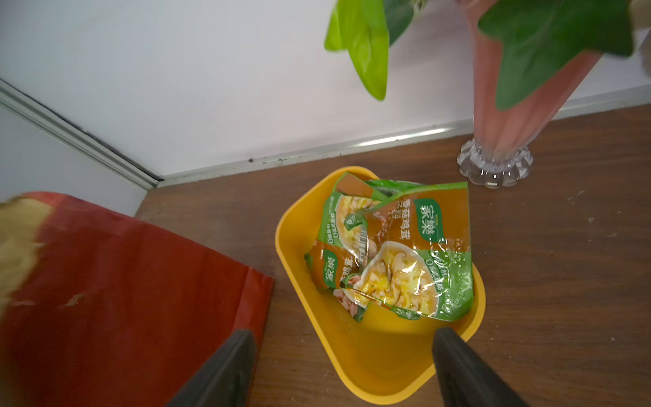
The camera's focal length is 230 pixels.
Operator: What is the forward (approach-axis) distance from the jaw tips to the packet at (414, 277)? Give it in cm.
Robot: 11.7 cm
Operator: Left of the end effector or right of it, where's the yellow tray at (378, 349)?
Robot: right
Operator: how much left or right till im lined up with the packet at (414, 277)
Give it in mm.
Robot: right: 85 mm
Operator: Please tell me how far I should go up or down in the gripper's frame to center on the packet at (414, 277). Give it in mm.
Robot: down: 80 mm
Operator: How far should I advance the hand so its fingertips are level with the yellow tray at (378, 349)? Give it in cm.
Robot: 10.5 cm
